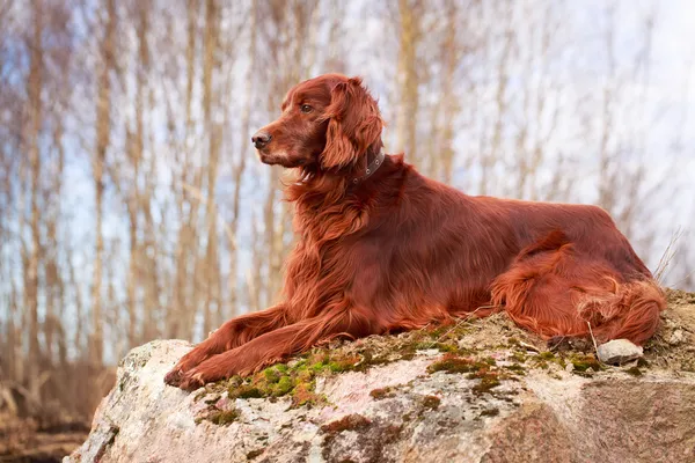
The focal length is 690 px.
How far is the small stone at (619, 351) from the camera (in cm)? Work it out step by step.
Edge pixels: (596, 354), (643, 349)
Physical span ≈ 23.3 cm
Apparent span = √((643 - 596)² + (354 - 349)²) = 47 px
Depth = focal length · physical span / apparent span = 690 · 23.3 / 47 = 342.1 cm
